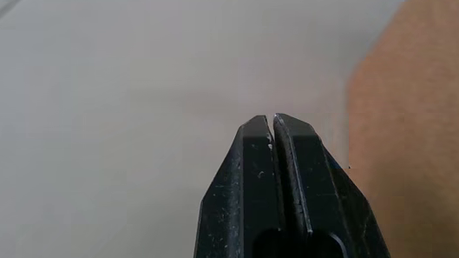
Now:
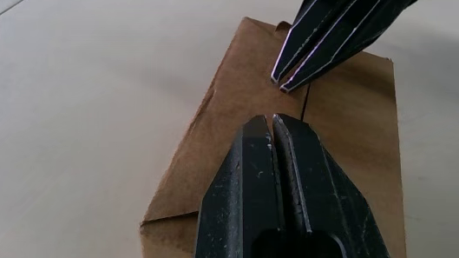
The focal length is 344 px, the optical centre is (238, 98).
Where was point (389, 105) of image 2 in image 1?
moved
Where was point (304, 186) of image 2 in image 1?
on the gripper
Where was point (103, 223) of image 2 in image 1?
hidden
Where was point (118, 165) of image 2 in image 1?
hidden
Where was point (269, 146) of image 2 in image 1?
on the gripper
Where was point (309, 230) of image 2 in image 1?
on the gripper
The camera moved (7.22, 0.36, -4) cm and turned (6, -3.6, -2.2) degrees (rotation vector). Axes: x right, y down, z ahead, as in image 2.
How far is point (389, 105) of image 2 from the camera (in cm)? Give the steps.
In image 1: it moved, so can't triangulate
Depth ≈ 12.3 cm
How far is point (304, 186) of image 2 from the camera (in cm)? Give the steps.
In image 1: it moves with the camera, so can't triangulate
Depth ≈ 6.2 cm
